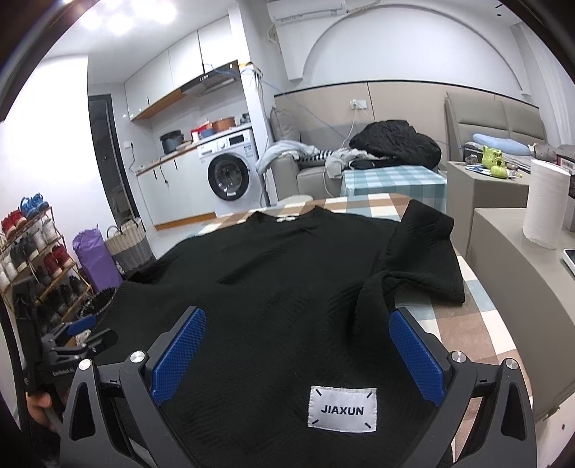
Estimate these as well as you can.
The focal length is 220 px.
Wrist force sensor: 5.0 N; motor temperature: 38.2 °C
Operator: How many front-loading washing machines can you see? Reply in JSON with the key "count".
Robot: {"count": 1}
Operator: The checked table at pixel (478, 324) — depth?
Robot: around 19.2 centimeters
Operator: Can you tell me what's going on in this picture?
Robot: A dark piece of clothing or cloth is spread over a checked surface in a bright room, with blue-padded gripper jaws in front and a washing machine, cabinets and a shoe rack further back.
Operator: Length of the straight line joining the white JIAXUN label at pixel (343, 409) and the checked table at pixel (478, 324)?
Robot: around 19.3 centimeters
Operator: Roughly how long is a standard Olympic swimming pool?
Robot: 50 metres
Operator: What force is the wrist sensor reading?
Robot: 5.0 N
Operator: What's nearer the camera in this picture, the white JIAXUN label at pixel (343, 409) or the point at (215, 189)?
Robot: the white JIAXUN label at pixel (343, 409)
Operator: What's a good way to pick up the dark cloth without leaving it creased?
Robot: Grip two corners and lift slowly
